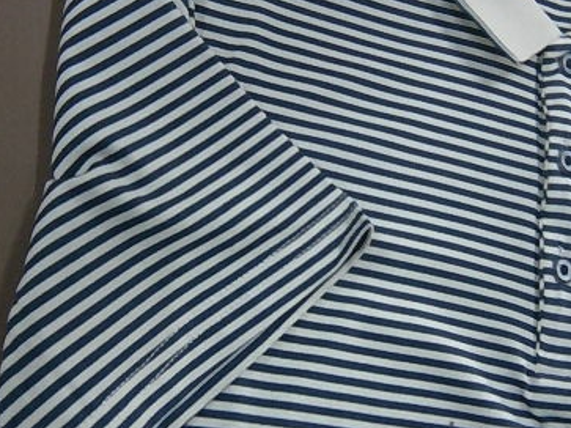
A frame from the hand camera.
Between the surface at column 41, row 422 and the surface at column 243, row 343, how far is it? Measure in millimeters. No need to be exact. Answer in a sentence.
The segment joining the surface at column 243, row 343 and the surface at column 41, row 422 has a length of 71 mm.

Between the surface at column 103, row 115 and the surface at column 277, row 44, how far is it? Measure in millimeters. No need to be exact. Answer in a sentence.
The segment joining the surface at column 277, row 44 and the surface at column 103, row 115 has a length of 78 mm.

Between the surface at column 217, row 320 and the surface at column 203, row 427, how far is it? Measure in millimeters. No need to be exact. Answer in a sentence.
The segment joining the surface at column 203, row 427 and the surface at column 217, row 320 has a length of 38 mm.

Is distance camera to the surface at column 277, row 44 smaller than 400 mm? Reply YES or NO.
YES

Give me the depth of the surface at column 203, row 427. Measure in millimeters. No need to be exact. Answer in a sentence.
From the viewpoint of this photo, the surface at column 203, row 427 is 262 mm away.

